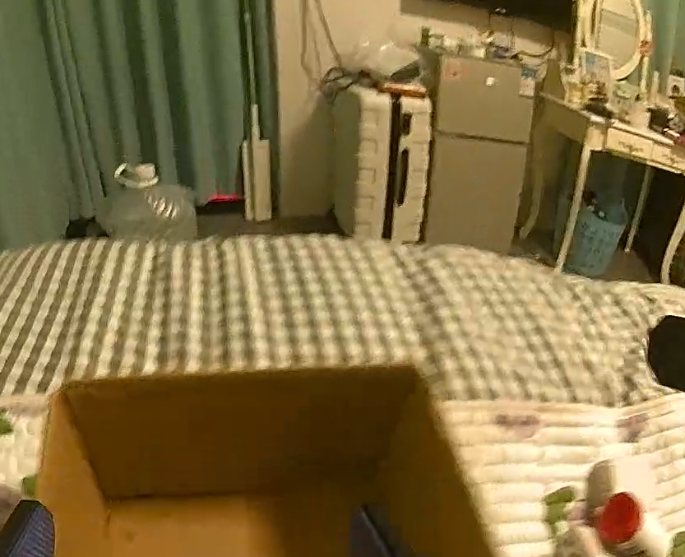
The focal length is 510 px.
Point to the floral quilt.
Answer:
(529,456)

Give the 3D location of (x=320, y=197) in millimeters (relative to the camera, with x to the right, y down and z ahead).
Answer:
(-87, -358, 2227)

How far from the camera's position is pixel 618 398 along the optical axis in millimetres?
415

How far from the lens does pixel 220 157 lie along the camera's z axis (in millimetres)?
2119

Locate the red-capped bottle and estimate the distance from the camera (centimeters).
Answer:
[619, 526], 28.6 centimeters

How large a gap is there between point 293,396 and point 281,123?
193.6 centimetres

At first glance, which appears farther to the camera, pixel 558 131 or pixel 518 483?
pixel 558 131

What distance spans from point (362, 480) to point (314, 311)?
16.0 cm

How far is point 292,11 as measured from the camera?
180.8 cm

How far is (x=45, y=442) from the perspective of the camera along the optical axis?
179 millimetres

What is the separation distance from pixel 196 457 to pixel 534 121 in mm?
2153

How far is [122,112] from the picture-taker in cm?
190.4

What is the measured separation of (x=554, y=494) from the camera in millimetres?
328

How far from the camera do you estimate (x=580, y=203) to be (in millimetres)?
1939

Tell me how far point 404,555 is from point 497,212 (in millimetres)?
1977

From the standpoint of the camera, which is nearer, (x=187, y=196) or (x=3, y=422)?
(x=3, y=422)

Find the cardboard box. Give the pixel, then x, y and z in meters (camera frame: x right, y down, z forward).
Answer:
[234, 463], at (-0.058, 0.102, 0.263)

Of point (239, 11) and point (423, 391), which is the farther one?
point (239, 11)

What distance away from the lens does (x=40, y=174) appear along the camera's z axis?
5.323 ft

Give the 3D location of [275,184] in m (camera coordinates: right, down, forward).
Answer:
(-0.278, -0.410, 2.176)
